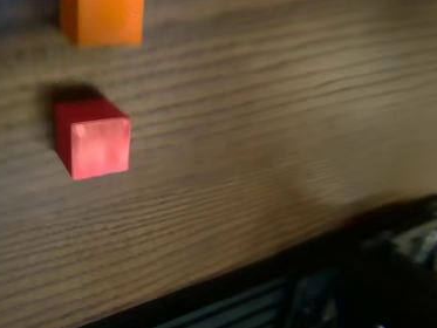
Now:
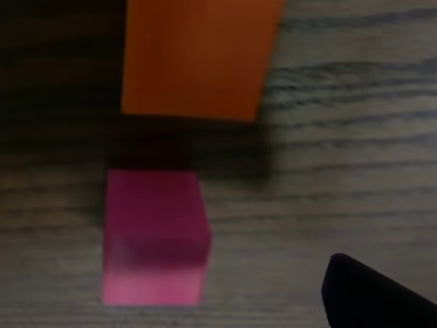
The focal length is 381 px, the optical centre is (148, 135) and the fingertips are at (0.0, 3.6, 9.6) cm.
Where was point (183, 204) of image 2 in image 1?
[107, 108]
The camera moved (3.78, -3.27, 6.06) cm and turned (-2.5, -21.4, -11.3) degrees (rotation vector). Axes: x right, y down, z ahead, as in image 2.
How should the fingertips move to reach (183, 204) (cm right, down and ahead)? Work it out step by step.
In image 1: (107, 108)
Lens distortion: small
With the camera's turn undone = (107, 108) rotated by (2.5, 21.4, 11.3) degrees = (259, 97)
Parallax in y = 97 − 204 = -107 px
Pixels from centre = 97 − 135 = -38 px
Depth = (focal length × move down − pixels from centre × move ahead) ÷ parallax = (381 × (-3.27) − (-38) × 6.06) ÷ (-107) = (-1245.87 − (-230.28)) ÷ (-107) = -1015.59 ÷ (-107) = 9.5 cm
Right of the camera = (x − centre x) × depth ÷ focal length = (183 − 148) × 9.5 ÷ 381 = 0.9 cm
Down from the camera = (y − centre y) × depth ÷ focal length = (204 − 135) × 9.5 ÷ 381 = 1.7 cm
From the fingertips = (right, down, depth) − fingertips = (0.9, 1.7, 9.5) − (0.0, 3.6, 9.6) = (0.9, -1.9, -0.1) cm
If I closed now, would that point be between the fingertips? maybe
